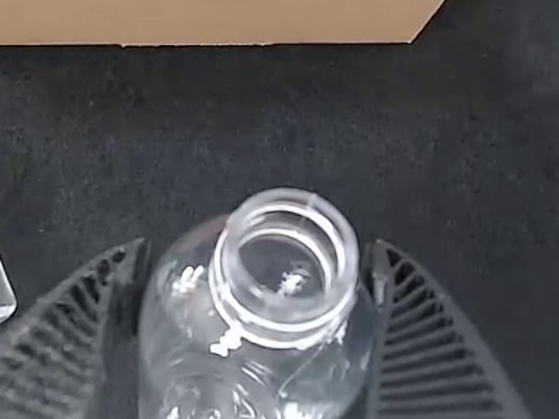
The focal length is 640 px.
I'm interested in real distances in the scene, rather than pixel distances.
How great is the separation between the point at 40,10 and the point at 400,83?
12.2cm

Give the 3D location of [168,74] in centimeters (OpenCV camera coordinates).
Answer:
(-3.8, -4.6, 21.3)

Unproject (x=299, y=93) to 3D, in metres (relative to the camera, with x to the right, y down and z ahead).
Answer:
(0.007, -0.040, 0.218)

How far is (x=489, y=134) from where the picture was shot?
22.4 cm

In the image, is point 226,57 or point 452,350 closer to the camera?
point 452,350

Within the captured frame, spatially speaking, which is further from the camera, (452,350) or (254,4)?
(254,4)

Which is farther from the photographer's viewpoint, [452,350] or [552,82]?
[552,82]

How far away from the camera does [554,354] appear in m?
0.209

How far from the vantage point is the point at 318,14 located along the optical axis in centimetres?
20.2

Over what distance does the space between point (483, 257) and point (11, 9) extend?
0.546 ft

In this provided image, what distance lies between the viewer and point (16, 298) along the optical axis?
19.0 cm

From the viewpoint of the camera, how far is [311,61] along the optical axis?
22.2 cm

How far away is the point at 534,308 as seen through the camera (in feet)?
0.695

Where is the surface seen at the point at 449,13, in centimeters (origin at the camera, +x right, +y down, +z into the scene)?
(6.1, -7.1, 23.4)

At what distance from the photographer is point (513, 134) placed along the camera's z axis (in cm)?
22.6

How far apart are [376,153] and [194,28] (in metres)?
0.073

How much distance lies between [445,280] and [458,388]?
115 mm

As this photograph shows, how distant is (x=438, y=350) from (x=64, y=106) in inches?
5.87

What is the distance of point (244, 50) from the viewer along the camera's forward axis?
8.63 inches

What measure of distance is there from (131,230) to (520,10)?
160 millimetres

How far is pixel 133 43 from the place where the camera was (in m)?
0.212
